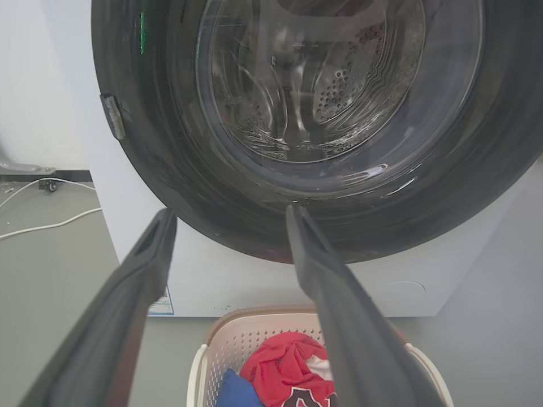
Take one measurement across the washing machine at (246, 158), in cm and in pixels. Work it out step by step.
Physical size ≈ 53.8 cm
Edge pixels: (87, 158), (536, 158)
Size in the image = 536 - 87 = 449 px
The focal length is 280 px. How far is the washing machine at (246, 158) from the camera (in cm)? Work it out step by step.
Depth = focal length · physical size / size in the image = 280 · 53.8 / 449 = 33.6 cm
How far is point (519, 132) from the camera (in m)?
0.288
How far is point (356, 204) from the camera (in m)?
0.362
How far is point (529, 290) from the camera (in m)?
0.636
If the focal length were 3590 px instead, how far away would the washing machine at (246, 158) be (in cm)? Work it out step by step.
Depth = focal length · physical size / size in the image = 3590 · 53.8 / 449 = 430.2 cm
